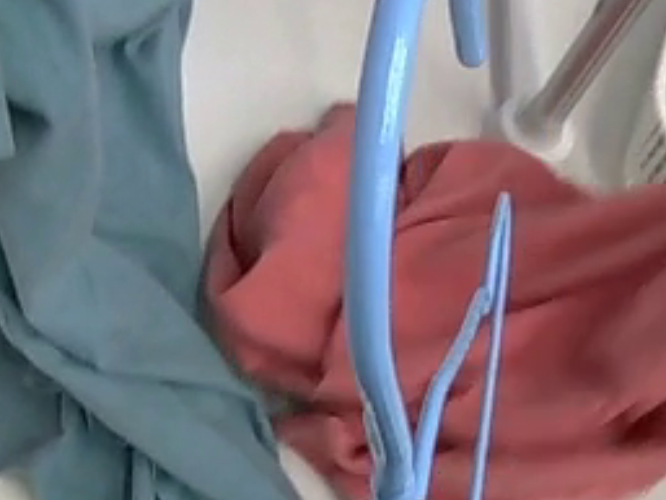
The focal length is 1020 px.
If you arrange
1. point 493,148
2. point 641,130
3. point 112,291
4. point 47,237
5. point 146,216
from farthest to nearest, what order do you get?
point 641,130
point 493,148
point 146,216
point 112,291
point 47,237

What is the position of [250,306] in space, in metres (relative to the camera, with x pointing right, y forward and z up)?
(-0.043, 0.541, -0.031)

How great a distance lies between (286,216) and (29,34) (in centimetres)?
23.9

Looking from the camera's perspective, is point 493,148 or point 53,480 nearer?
point 53,480

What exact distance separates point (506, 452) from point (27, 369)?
241 millimetres

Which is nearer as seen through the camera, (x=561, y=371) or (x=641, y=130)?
(x=561, y=371)

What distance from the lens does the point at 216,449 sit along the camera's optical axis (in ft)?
1.615

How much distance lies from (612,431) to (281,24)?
0.374 m

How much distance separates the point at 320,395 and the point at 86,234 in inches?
6.16

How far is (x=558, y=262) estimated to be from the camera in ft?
1.613

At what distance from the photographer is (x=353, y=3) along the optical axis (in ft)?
2.422

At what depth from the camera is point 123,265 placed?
505mm

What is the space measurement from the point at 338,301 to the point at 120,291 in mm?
131

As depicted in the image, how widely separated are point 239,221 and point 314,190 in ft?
0.149

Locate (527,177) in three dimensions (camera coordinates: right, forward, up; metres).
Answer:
(0.117, 0.615, 0.043)

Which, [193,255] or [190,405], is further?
[193,255]

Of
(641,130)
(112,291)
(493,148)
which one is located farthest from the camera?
(641,130)

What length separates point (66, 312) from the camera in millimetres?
451

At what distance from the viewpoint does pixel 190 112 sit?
645mm

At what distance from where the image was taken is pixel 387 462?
0.126m

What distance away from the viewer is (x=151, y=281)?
1.714 ft

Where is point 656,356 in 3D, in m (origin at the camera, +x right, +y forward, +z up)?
(0.143, 0.437, -0.047)

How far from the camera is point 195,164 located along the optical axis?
0.625m
